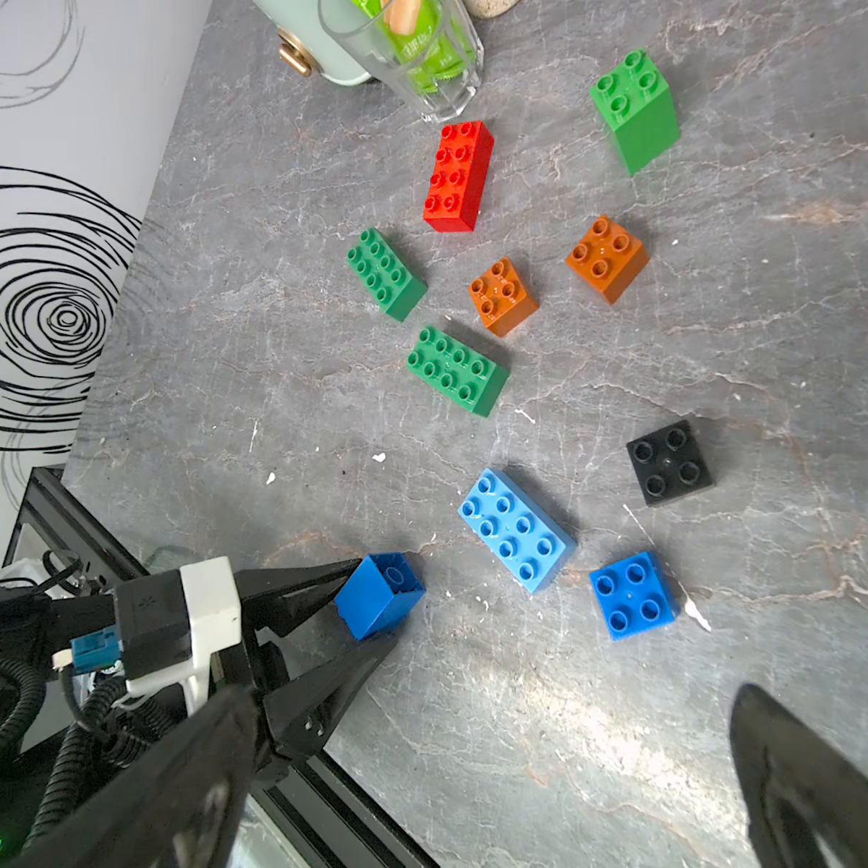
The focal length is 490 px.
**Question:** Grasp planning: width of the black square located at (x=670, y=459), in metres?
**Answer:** about 0.032m

